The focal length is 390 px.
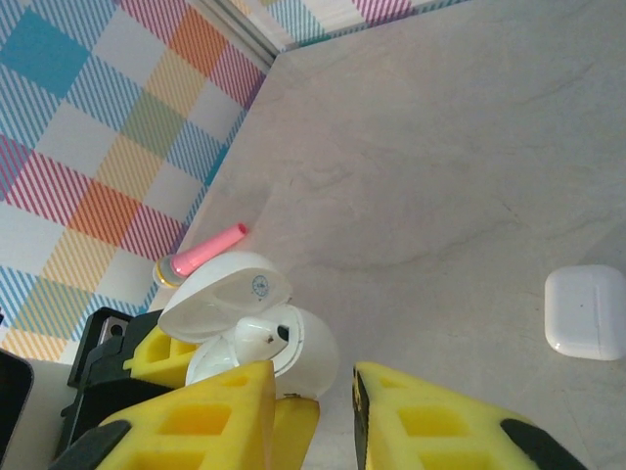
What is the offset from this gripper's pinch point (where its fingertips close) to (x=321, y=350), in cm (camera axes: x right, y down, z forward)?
(0.2, -0.4, 1.2)

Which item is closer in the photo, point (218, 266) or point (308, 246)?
point (218, 266)

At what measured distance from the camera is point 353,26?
0.604 meters

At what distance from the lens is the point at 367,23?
0.584 metres

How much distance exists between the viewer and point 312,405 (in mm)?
114

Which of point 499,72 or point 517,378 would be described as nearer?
point 517,378

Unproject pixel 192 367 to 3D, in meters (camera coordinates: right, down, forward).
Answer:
(-0.037, 0.042, 0.121)

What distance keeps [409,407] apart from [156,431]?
0.043 meters

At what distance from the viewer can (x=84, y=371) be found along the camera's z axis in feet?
0.482

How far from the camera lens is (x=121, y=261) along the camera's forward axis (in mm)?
678

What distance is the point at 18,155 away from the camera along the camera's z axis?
55.5cm

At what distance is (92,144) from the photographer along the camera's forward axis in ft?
2.017

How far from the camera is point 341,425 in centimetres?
33.7

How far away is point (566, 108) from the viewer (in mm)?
319

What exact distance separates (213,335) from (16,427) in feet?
0.224

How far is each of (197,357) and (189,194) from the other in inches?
25.78

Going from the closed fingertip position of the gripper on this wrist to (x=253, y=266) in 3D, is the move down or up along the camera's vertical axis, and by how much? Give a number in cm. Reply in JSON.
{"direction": "up", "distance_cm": 2.7}

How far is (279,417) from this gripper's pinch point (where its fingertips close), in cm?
2.5

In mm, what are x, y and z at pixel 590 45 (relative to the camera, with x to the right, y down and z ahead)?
(243, -164, 328)

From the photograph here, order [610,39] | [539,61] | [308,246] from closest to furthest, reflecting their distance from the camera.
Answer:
[610,39] < [539,61] < [308,246]

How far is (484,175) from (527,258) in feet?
0.291

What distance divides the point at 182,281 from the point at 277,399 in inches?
20.21

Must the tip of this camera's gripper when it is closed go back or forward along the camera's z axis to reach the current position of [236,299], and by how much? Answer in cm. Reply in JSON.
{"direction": "forward", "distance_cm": 1.9}

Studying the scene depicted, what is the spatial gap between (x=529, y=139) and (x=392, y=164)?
5.35 inches

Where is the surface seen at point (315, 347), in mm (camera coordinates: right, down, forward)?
(2, 30, 103)

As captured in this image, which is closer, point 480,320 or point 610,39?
point 480,320

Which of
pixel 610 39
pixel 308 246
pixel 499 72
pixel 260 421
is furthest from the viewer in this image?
pixel 308 246
